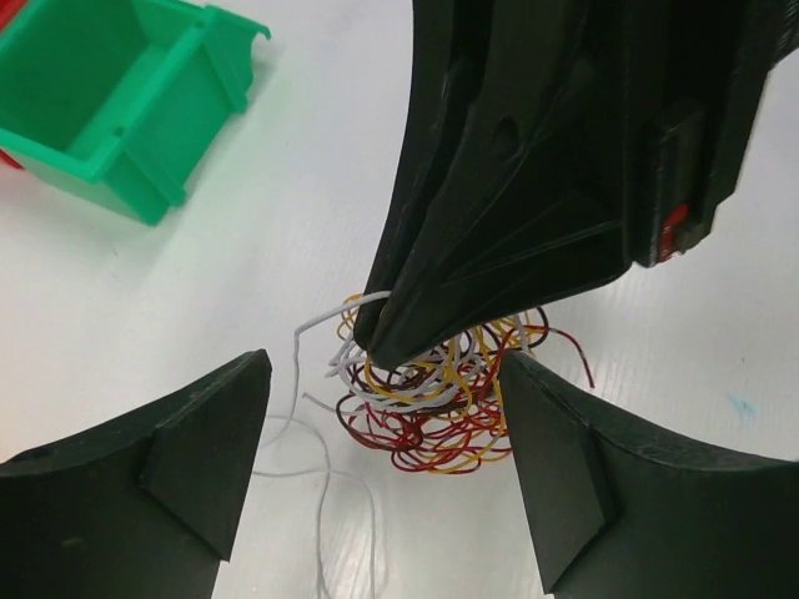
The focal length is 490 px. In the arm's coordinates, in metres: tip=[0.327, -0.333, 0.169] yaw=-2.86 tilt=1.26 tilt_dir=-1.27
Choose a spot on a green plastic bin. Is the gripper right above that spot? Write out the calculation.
Green plastic bin: at (120, 90)
Where the gripper would land: (383, 359)
Gap right in the picture ≈ -0.226 m
Gap up in the picture ≈ 0.261 m
Picture right, in the arm's axes = (cos(yaw), sin(yaw)) = (cos(-2.86), sin(-2.86)) = (-0.961, -0.278)
Picture up, in the arm's axes = (-sin(yaw), cos(yaw)) = (0.278, -0.961)
Move = gap right × picture right + gap up × picture up = -0.226 × (-0.961, -0.278) + 0.261 × (0.278, -0.961) = (0.290, -0.188) m
Target = tip + move = (0.327, -0.333) + (0.290, -0.188) = (0.617, -0.521) m
Distance to move = √(0.290² + (-0.188)²) = 0.346 m
Lined up (within 0.02 m)? 0.346 ≥ 0.02, so no
